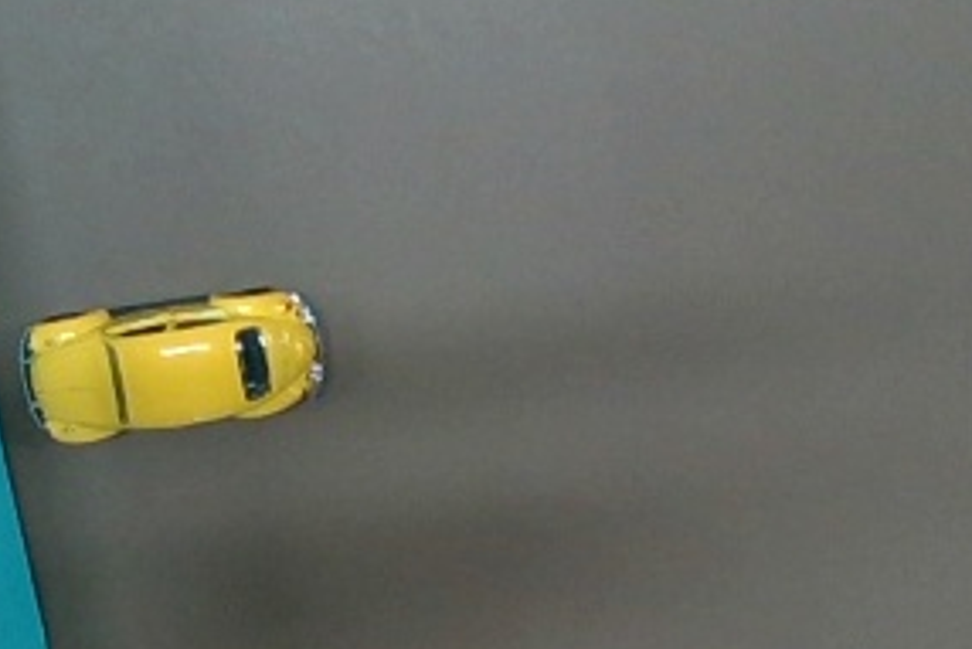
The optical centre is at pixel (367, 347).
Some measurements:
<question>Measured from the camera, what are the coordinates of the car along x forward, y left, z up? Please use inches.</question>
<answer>(18.4, 2.7, -0.2)</answer>
